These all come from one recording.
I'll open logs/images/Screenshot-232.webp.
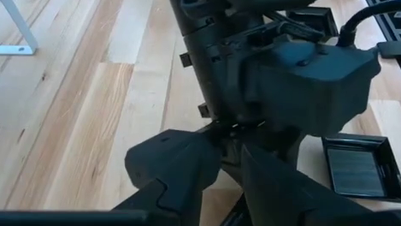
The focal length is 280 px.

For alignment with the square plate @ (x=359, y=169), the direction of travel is right.
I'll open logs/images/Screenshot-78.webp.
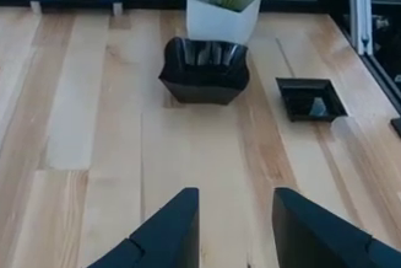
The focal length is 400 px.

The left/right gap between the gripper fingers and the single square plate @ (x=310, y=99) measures 10.5 centimeters to the right.
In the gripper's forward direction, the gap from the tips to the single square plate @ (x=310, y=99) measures 31.9 centimeters.
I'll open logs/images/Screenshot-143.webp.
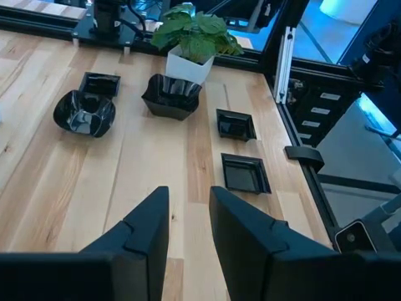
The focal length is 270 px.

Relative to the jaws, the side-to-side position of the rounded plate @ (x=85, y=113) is 13.2 centimeters to the left.
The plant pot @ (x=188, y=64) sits 39.1 centimeters from the gripper's fingertips.
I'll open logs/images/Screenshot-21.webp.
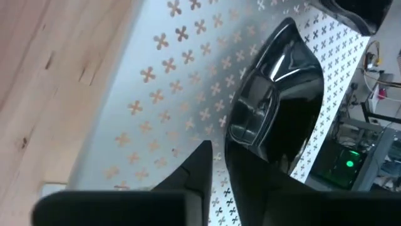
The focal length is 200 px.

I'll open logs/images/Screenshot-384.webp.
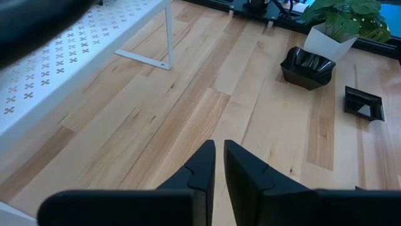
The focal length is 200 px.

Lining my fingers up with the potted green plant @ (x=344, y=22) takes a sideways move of 24.1 centimeters to the right.
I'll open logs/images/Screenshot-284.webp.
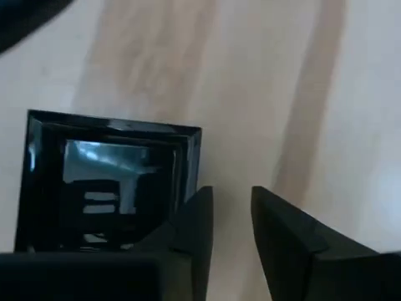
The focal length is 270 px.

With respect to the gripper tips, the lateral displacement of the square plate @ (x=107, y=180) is 4.5 centimeters to the left.
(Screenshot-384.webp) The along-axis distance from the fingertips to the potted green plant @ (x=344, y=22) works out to 29.3 centimeters.
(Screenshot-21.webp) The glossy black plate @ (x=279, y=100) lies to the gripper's right.
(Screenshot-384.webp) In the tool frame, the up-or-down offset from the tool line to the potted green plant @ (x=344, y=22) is 8.7 centimeters up.
